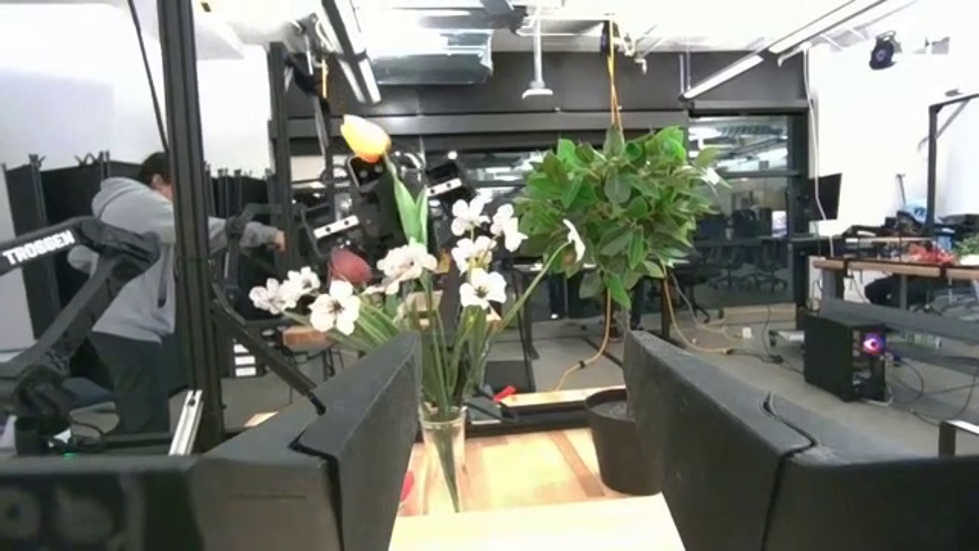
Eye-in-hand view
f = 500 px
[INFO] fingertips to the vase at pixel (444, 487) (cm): 41.6
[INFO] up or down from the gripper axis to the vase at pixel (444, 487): down
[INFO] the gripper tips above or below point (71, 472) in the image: above
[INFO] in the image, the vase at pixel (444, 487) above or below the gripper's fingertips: below
